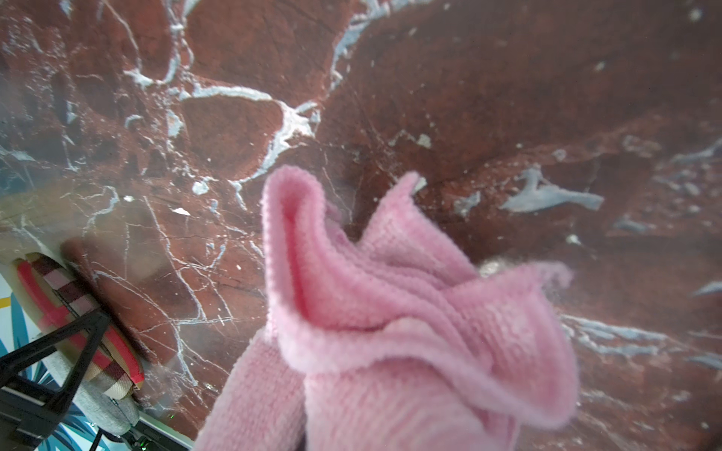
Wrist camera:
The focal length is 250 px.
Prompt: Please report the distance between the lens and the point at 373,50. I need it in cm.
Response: approx. 8.4 cm

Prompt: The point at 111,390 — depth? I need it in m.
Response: approx. 0.263 m

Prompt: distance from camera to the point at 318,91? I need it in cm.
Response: approx. 9.6 cm

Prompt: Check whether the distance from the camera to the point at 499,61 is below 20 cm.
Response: yes

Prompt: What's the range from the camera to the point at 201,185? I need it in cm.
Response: approx. 13.9 cm

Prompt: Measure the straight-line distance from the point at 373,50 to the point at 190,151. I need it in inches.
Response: approx. 4.2 in

